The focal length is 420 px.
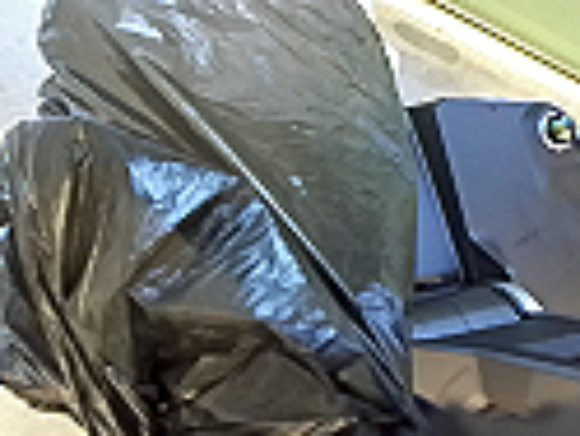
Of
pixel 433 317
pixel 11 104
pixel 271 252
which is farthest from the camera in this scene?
pixel 11 104

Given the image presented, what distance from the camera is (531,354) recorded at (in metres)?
0.243

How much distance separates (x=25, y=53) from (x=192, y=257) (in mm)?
772

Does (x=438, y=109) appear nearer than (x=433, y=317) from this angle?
No

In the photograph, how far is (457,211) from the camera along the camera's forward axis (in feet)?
1.706

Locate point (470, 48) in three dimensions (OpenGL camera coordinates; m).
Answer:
(0.412, 0.386, -0.935)

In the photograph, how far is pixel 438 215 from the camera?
53.5 centimetres

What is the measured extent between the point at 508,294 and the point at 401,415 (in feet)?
1.067

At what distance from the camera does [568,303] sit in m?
0.504

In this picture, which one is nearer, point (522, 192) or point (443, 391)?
point (443, 391)

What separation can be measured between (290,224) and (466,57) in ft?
3.118

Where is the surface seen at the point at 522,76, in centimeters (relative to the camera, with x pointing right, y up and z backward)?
(54.5, 33.3, -95.8)

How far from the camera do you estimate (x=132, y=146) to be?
0.144 metres

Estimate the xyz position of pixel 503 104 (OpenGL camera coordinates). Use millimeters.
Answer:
(304, 162, -583)

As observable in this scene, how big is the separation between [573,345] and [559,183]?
1.250 ft

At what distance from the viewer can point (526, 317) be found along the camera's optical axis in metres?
0.371

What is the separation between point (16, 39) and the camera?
0.730 m

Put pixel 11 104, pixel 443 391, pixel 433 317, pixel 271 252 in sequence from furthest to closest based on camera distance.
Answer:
pixel 11 104
pixel 433 317
pixel 443 391
pixel 271 252

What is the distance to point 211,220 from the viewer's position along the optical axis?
0.140 m

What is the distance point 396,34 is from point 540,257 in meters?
0.591

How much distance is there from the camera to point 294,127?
18.1 centimetres

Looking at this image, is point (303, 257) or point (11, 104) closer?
point (303, 257)

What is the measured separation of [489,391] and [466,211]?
0.995 ft
